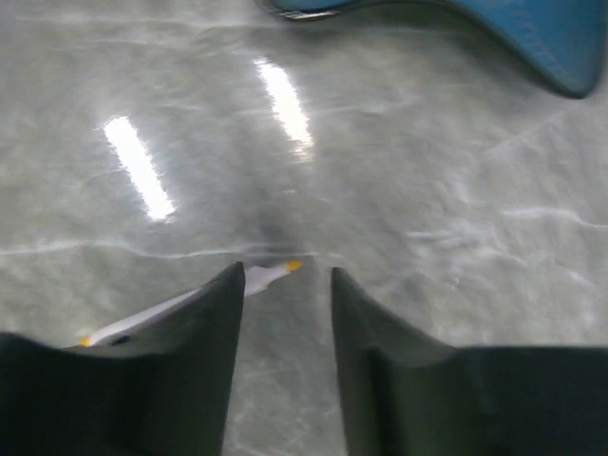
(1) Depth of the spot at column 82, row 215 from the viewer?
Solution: 6.7 inches
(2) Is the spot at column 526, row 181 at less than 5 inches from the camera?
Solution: nope
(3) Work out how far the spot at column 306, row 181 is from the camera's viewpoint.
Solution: 7.2 inches
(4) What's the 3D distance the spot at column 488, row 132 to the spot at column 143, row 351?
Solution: 7.5 inches
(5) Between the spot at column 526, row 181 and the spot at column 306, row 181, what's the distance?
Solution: 4.8 inches
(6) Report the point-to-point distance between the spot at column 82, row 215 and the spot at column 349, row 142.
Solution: 5.1 inches
